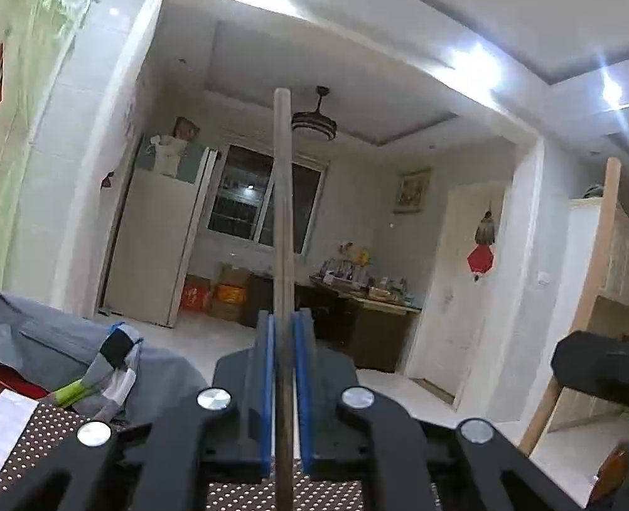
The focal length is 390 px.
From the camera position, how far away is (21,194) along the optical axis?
1510 mm

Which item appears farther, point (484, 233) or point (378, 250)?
point (378, 250)

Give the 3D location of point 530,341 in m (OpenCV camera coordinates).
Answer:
(1.743, 0.711, 2.705)

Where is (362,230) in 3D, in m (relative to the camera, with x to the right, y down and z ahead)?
(0.580, -0.301, 4.621)

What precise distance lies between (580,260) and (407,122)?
6.953ft

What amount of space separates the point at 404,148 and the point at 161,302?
9.838ft

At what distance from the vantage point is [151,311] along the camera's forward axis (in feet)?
10.181

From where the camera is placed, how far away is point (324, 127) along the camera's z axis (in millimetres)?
3239

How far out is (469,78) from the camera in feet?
7.680

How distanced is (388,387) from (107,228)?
261.1cm

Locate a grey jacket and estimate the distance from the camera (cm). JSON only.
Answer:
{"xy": [24, 346], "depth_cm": 45.7}

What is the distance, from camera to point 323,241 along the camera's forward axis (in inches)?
176.90

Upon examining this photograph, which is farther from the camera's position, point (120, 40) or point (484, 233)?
point (484, 233)

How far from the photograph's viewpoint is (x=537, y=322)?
2.711 meters

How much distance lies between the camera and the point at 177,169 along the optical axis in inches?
118.77

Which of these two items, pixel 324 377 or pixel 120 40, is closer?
pixel 324 377

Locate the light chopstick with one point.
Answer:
(596,258)

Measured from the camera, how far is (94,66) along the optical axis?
1.561 m

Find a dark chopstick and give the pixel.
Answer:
[283,195]

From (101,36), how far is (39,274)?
1294 mm
